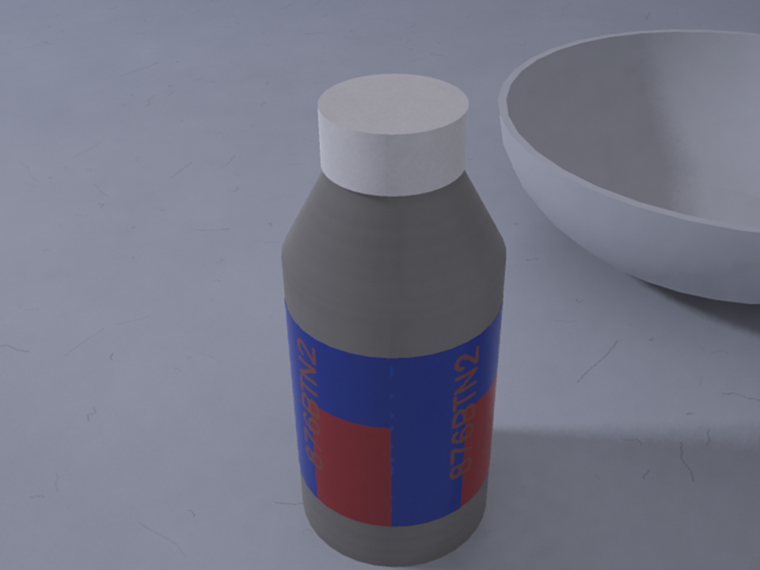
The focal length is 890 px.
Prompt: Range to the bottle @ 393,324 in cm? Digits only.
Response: 17.8

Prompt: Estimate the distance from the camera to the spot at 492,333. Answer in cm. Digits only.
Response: 19.4

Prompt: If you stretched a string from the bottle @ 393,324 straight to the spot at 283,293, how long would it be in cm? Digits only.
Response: 14.5

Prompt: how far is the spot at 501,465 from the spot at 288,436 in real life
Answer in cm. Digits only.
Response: 6.1

